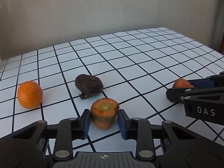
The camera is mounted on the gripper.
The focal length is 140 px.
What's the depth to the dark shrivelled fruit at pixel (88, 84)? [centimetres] 19.6 centimetres
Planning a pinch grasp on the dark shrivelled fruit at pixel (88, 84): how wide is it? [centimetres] 3.6 centimetres
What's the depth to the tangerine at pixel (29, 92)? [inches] 6.7 inches
